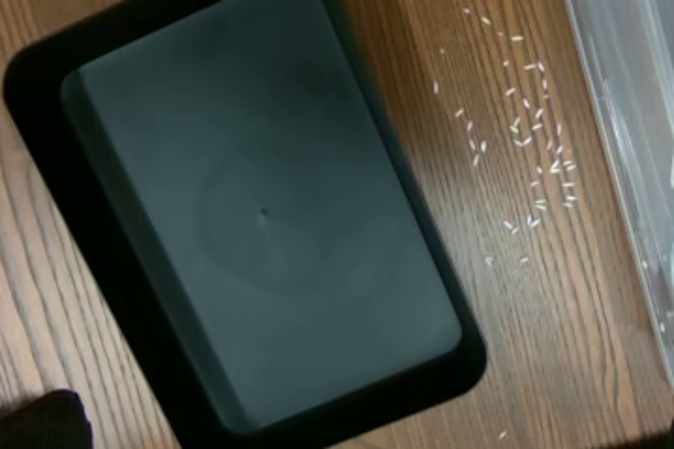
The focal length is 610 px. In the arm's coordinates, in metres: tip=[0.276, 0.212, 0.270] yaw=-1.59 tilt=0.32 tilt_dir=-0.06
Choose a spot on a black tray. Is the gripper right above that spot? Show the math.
Black tray: pixel (199, 113)
Going straight down, the gripper lands at: (374, 205)
Gap right in the picture ≈ -0.105 m
Gap up in the picture ≈ 0.053 m
Picture right, in the arm's axes = (cos(yaw), sin(yaw)) = (cos(-1.59), sin(-1.59)) = (-0.019, -1.000)
Picture up, in the arm's axes = (-sin(yaw), cos(yaw)) = (1.000, -0.019)
Move = gap right · picture right + gap up · picture up = -0.105 · (-0.019, -1.000) + 0.053 · (1.000, -0.019) = (0.055, 0.104) m
Goal = tip + move = (0.276, 0.212) + (0.055, 0.104) = (0.331, 0.316) m
Distance to move = √(0.055² + 0.104²) = 0.118 m
Lined up (within 0.02 m)? 0.118 ≥ 0.02, so no
